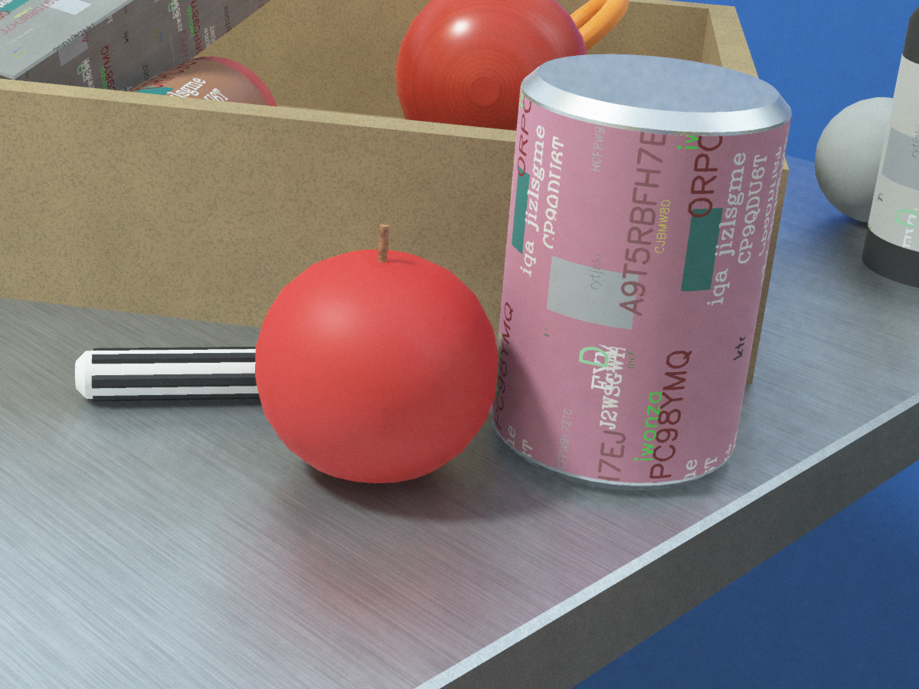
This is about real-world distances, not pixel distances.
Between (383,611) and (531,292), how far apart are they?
3.94 inches

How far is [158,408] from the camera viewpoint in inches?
16.46

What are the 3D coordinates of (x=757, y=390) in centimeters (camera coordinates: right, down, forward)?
(10.0, 1.5, 46.0)

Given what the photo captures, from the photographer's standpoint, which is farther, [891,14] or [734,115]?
[891,14]

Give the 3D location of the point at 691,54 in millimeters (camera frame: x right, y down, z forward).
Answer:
(119, -148, 706)

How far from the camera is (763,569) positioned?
3.931ft

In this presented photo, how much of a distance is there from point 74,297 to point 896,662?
85.7 cm

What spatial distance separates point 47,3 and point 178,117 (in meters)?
0.100

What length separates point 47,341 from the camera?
456mm

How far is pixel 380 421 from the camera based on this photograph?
35.3cm

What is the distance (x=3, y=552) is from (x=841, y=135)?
41.8 centimetres

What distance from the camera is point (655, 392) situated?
375 millimetres

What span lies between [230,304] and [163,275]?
0.025 m

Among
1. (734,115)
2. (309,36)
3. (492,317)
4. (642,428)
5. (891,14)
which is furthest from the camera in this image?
(891,14)

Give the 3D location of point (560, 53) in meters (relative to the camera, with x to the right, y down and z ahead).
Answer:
(0.037, -0.106, 0.503)

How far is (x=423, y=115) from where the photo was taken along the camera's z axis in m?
0.513

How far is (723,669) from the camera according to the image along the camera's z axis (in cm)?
125.9

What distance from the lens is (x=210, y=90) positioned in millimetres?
530

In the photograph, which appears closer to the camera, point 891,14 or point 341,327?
point 341,327

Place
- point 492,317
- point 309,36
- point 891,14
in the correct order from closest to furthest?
point 492,317, point 309,36, point 891,14

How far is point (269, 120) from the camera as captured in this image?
1.472ft

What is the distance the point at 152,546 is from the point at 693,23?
0.455 metres
